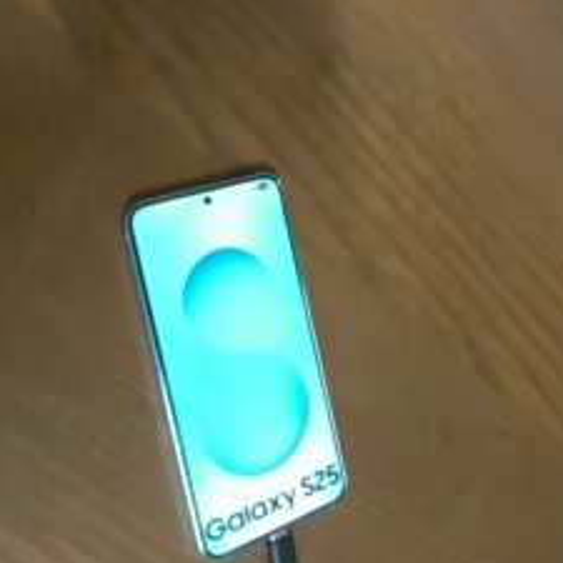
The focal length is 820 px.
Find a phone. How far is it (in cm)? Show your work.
Pixel: (206, 231)
Edge pixels: (198, 186), (276, 530)
Apparent size = sqrt((276 - 198)**2 + (530 - 186)**2) = 353 px
True size ~ 14.6 cm
Distance = focal length * true size / apparent size = 820 * 14.6 / 353 = 33.9 cm
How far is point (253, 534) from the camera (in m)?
0.331
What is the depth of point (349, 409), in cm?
37.0
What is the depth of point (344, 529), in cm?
36.4
